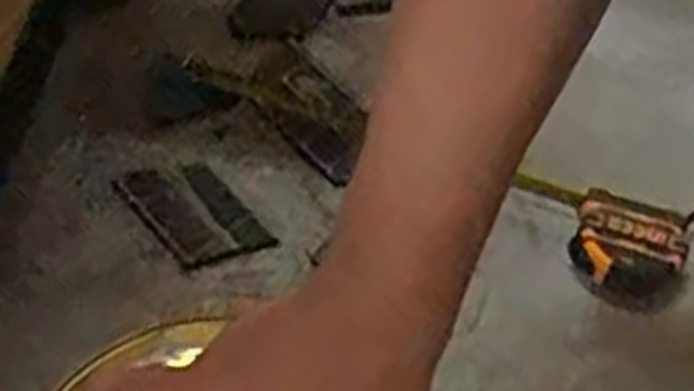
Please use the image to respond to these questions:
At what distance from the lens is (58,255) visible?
0.703m

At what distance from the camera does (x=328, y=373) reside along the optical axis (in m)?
0.385

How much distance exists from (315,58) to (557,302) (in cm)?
25.2

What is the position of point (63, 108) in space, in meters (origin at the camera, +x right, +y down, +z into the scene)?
(-0.194, -0.060, 0.761)

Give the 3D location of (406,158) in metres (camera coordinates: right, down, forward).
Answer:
(0.021, -0.013, 0.405)

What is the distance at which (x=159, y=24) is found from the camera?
0.821 m

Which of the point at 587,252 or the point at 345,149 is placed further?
the point at 345,149

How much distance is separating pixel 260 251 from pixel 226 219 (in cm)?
3.4

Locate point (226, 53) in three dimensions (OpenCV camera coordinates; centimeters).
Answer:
(-8.8, -10.3, 81.1)

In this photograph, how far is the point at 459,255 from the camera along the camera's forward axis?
0.414m

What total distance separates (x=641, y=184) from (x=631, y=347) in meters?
0.195

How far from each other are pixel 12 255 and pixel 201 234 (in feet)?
0.391

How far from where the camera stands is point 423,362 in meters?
0.408

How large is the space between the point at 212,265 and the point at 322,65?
187 mm

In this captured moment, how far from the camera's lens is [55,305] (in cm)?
68.1

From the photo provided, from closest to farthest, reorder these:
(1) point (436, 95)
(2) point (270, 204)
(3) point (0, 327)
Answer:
(1) point (436, 95) → (3) point (0, 327) → (2) point (270, 204)

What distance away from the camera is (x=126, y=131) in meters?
0.765

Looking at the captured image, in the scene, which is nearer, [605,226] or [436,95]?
[436,95]

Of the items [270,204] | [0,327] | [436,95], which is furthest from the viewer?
[270,204]

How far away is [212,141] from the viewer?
0.767 meters

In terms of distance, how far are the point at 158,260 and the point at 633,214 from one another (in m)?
0.298

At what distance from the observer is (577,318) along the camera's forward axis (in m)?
0.703

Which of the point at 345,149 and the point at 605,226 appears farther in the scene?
the point at 345,149
